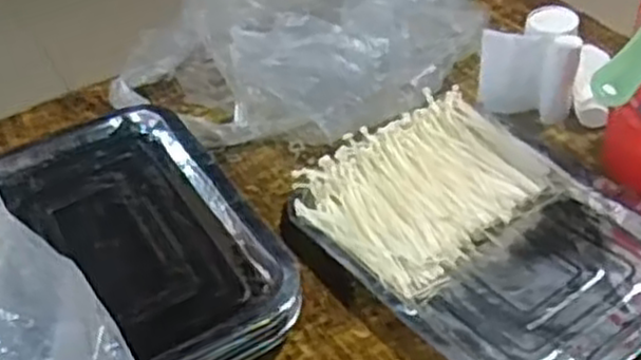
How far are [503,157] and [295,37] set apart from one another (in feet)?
0.600

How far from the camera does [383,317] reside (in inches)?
20.41

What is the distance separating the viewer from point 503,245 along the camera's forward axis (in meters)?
0.547

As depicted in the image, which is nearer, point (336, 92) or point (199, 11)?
point (336, 92)

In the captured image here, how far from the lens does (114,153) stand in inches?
23.61

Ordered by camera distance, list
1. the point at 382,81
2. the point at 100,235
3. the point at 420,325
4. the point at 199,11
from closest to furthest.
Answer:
the point at 420,325, the point at 100,235, the point at 382,81, the point at 199,11

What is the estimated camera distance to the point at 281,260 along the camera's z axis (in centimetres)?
50.0

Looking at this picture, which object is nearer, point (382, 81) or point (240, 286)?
point (240, 286)

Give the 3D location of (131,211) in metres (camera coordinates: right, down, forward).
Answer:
(-0.138, 0.023, 0.578)

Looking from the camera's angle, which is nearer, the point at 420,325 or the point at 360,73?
the point at 420,325

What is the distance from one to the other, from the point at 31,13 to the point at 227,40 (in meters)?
1.785

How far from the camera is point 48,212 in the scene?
1.863 feet

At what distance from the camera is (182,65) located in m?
0.717

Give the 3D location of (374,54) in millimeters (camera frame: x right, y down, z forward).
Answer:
(41, -97, 620)

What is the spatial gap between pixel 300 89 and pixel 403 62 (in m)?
0.096

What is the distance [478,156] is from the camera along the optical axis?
1.957 ft

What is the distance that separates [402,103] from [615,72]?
0.582 ft

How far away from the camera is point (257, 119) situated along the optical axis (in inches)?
25.25

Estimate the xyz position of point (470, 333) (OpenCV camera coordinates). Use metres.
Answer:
(0.092, 0.094, 0.498)

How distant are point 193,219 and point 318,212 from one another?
0.090 metres

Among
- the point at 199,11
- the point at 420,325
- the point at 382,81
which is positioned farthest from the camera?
the point at 199,11

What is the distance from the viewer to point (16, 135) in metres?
0.686

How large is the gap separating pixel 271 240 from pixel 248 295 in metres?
0.039
